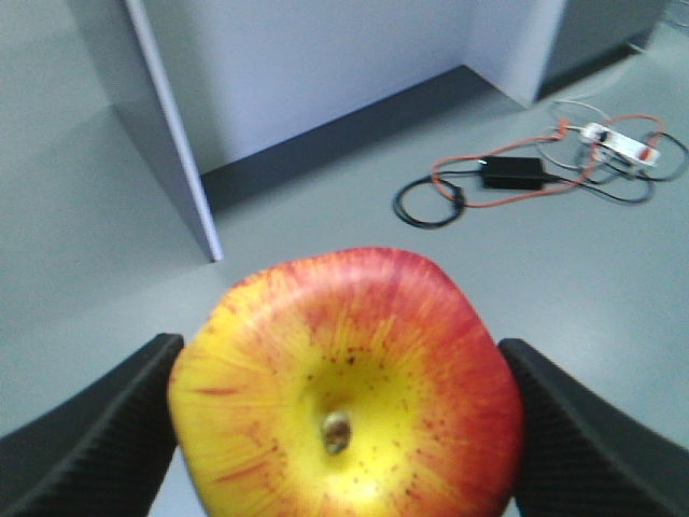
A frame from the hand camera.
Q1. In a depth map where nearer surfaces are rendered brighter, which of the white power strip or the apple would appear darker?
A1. the white power strip

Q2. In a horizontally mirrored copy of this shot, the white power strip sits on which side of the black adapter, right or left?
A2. left

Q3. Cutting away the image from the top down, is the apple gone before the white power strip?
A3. no

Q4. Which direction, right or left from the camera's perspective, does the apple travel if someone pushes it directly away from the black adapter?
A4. left

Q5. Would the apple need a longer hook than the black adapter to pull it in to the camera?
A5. no

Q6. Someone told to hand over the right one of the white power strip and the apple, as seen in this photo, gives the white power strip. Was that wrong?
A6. no

